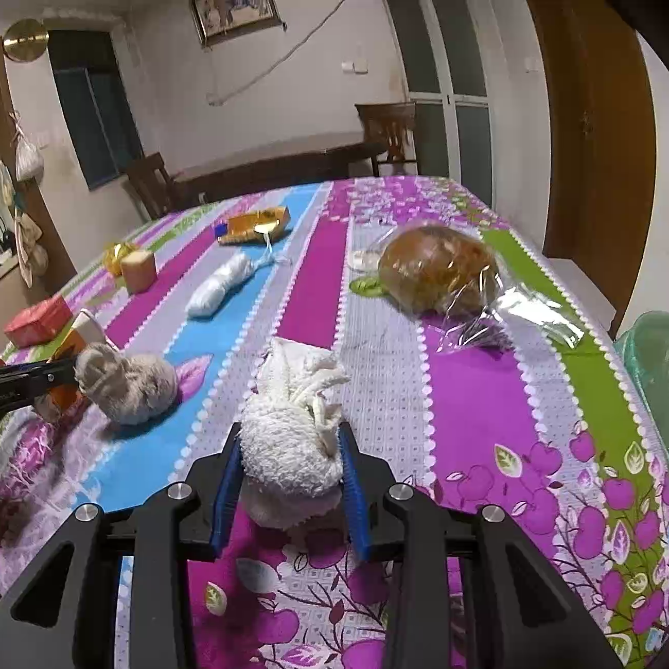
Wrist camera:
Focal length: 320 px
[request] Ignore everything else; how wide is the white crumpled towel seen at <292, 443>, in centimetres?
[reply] about 3.4 cm
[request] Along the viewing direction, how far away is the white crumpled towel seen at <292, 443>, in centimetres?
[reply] about 9.8 cm
